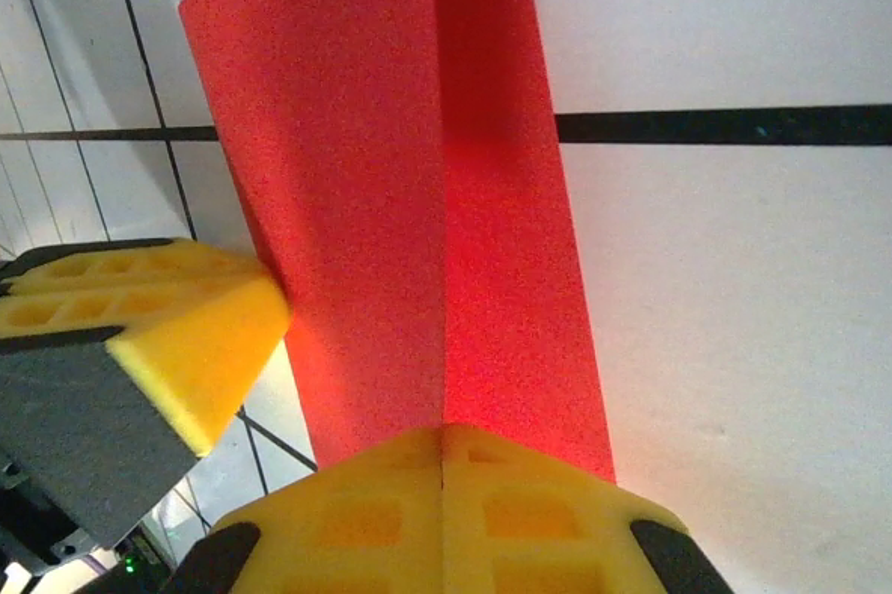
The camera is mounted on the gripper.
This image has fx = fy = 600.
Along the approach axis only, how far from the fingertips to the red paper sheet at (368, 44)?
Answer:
31 millimetres
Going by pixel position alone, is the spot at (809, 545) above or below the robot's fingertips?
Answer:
below
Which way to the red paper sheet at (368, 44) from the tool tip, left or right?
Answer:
left
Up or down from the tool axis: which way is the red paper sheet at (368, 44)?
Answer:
up
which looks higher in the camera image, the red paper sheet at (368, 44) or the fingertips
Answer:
the red paper sheet at (368, 44)
